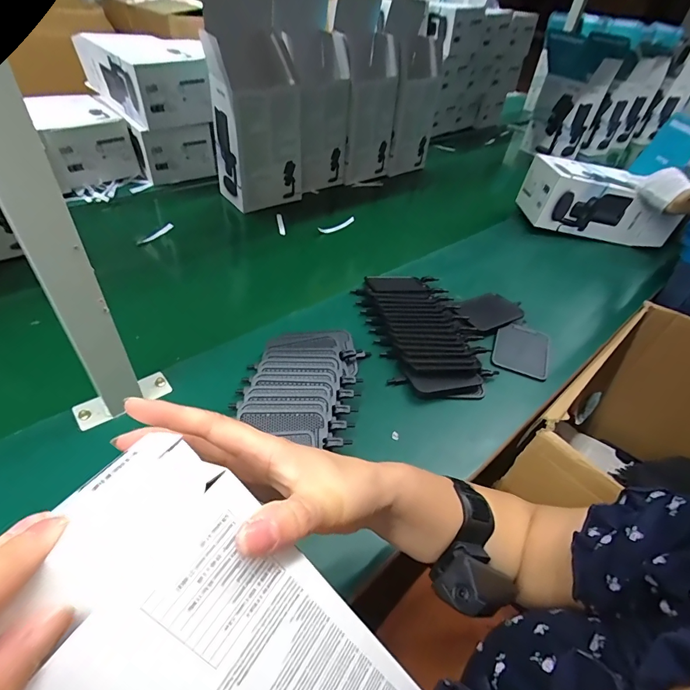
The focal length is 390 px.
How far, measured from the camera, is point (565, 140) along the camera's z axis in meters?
1.260

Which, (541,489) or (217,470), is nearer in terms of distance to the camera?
(217,470)

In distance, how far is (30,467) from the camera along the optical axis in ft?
1.368

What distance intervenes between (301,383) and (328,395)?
0.128ft

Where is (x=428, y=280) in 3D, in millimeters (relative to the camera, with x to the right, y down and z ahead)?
(144, -110, 677)

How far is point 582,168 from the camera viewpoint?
2.783ft

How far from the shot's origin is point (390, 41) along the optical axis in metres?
0.974

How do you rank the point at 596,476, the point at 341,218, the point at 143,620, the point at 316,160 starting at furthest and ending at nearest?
the point at 341,218
the point at 316,160
the point at 596,476
the point at 143,620

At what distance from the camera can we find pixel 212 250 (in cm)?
95.2

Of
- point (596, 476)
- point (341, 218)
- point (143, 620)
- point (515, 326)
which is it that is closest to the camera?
point (143, 620)

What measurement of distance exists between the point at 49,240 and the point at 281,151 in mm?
620

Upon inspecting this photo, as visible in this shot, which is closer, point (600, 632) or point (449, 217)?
point (600, 632)

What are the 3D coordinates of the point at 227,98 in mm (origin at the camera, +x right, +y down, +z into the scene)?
(-217, -455, 740)

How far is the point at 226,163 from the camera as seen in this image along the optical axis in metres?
0.835

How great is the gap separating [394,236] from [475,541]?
3.380ft

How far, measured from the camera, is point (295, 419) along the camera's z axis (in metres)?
0.442

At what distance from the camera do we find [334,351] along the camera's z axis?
1.729 feet

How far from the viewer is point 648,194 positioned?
2.597ft

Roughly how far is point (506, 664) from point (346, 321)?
1.527 feet

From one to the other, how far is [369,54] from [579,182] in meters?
0.618

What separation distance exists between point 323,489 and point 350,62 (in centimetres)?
97.6

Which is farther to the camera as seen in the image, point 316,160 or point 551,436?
point 316,160

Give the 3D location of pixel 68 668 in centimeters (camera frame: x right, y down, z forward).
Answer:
(-9.1, 10.6, 13.0)
